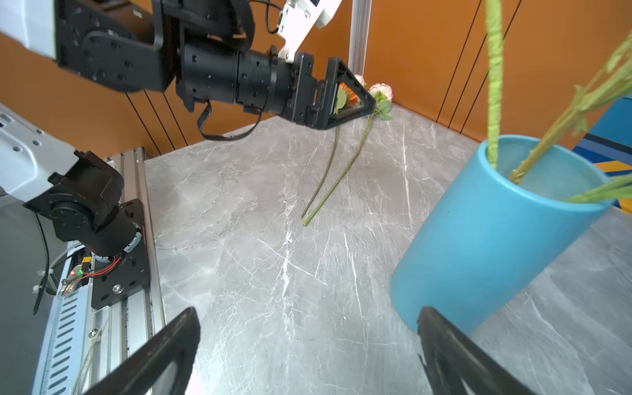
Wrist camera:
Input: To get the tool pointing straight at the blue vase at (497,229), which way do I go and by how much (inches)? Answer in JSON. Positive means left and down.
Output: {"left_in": -5.0, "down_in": 0.0}
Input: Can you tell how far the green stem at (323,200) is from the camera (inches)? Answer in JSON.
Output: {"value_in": 16.8}
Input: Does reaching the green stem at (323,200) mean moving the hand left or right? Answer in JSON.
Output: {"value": "right"}
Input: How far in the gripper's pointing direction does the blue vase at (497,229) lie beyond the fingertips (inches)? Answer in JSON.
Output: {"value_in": 2.2}
